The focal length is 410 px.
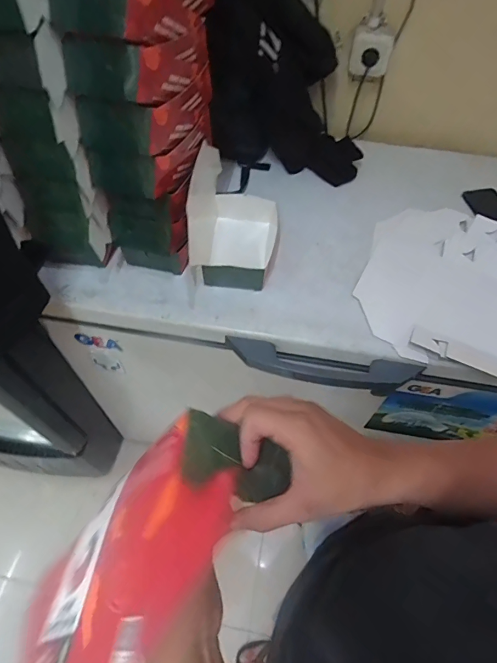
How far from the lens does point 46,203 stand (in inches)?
26.42

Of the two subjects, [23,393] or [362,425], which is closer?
[23,393]

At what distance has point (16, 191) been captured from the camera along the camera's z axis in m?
0.66

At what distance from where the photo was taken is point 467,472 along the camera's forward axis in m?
0.34

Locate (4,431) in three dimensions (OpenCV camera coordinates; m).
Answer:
(-0.638, 0.261, 1.075)

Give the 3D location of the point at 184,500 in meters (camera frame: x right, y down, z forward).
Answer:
(-0.046, 0.121, 0.295)

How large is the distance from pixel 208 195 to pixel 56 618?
2.207 feet

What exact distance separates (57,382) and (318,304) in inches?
23.98

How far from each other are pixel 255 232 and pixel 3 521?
1426 millimetres

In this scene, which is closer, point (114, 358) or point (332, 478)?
point (332, 478)

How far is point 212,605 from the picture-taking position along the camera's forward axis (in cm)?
30.6

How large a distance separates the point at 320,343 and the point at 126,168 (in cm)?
41.4

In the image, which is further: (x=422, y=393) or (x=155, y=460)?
(x=422, y=393)

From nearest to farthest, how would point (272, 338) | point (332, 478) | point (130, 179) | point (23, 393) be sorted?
point (332, 478) < point (130, 179) < point (272, 338) < point (23, 393)

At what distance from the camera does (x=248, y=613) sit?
1.17 meters

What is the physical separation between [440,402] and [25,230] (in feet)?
2.66

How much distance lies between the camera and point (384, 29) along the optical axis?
81.9 cm

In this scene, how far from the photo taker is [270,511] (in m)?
0.31

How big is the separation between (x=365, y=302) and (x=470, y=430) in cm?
38.3

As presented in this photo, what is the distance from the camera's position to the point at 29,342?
2.487 ft

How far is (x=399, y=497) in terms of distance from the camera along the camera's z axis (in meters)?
0.32

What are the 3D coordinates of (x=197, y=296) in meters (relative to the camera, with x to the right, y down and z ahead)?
(-0.093, -0.065, 0.755)

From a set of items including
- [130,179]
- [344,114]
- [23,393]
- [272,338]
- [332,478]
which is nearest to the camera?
[332,478]
